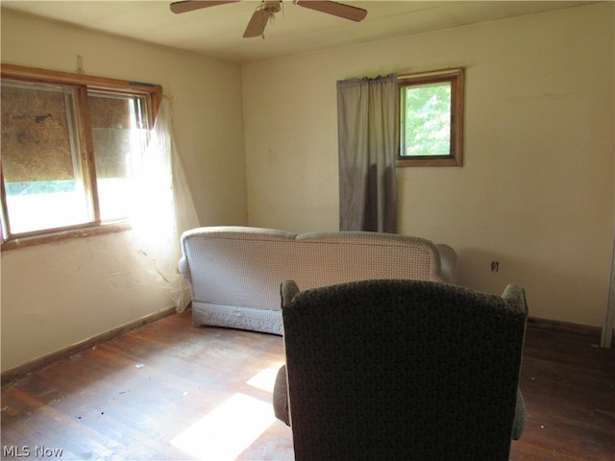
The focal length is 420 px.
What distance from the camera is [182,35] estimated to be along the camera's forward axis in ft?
10.6

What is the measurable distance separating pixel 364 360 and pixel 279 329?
2118 millimetres

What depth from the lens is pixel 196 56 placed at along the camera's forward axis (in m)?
3.91

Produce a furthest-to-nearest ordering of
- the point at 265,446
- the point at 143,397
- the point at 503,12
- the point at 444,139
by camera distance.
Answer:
the point at 444,139, the point at 503,12, the point at 143,397, the point at 265,446

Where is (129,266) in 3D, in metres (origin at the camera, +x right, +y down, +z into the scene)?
(-1.44, 0.29, 3.39)

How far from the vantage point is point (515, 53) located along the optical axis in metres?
3.12

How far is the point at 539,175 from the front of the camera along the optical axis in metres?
3.14

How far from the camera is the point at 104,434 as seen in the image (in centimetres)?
210

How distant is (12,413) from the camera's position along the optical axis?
2.29 metres

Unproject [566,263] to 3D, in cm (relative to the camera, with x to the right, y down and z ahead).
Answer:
(194, 25, 314)

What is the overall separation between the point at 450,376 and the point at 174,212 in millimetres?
3109

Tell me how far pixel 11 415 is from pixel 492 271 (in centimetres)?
339

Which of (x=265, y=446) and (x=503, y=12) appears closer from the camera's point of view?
(x=265, y=446)

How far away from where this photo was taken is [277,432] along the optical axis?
2.07 m

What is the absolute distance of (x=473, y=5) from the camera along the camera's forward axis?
2.78 m

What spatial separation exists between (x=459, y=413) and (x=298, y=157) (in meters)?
3.48

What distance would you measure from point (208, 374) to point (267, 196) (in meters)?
2.30

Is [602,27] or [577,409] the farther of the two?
[602,27]

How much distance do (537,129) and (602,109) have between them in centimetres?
40

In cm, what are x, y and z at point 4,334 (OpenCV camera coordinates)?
(-190, 65, 262)

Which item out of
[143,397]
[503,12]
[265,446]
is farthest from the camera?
[503,12]

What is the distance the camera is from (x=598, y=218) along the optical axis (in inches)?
118
